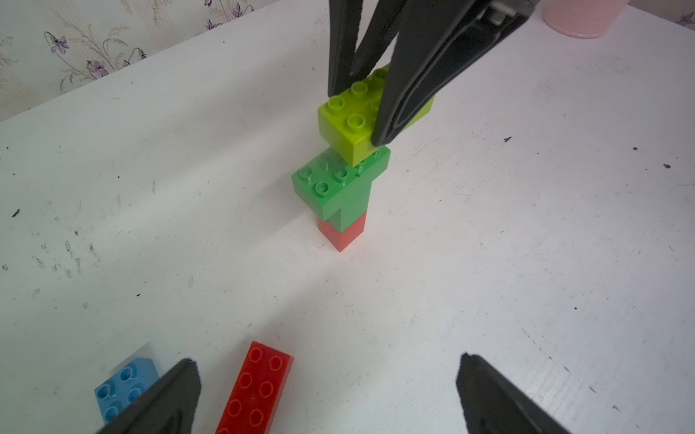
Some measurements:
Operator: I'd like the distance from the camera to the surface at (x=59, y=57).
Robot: approx. 34.1 centimetres
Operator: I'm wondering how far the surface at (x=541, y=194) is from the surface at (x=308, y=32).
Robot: approx. 38.5 centimetres
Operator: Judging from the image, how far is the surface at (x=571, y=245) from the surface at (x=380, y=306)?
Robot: approx. 19.1 centimetres
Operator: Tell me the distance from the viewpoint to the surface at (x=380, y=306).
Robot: approx. 23.3 centimetres
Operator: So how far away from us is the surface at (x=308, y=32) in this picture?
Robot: approx. 42.1 centimetres
